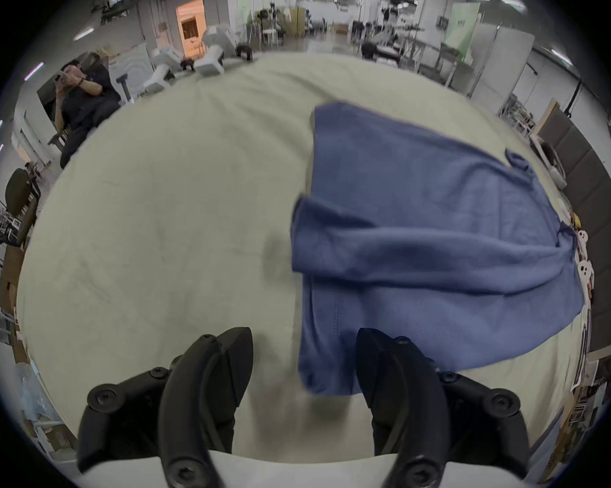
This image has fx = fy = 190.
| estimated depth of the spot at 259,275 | 11.6 cm |
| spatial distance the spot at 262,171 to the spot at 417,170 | 16.0 cm |
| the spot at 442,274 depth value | 14.5 cm |
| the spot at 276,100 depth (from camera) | 22.9 cm |
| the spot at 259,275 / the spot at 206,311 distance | 4.1 cm |
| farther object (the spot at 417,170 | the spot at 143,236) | the spot at 417,170 |
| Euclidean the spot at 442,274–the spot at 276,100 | 30.3 cm |
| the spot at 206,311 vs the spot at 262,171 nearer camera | the spot at 206,311 |
